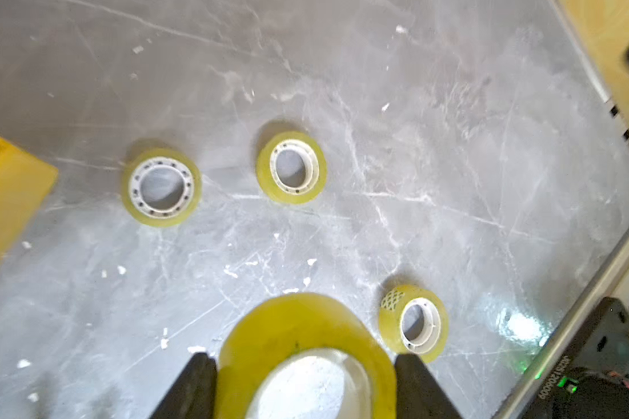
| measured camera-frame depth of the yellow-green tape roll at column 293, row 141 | 26.6 centimeters |
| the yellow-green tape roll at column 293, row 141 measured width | 4.9 centimeters |
